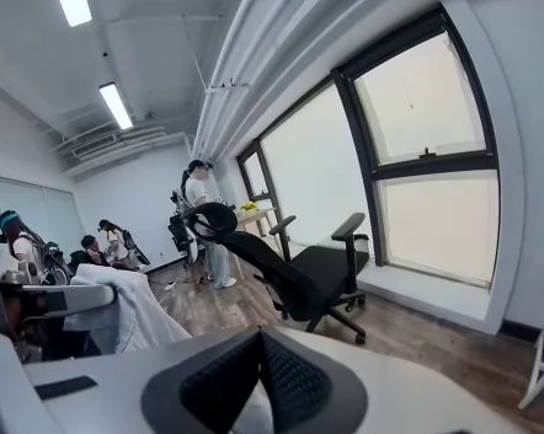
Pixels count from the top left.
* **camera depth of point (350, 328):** 3.4 feet.
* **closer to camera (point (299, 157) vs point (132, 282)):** Point (132, 282).
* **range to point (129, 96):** 7.7 feet.
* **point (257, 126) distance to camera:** 7.3 feet.
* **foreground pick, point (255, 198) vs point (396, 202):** Point (396, 202).
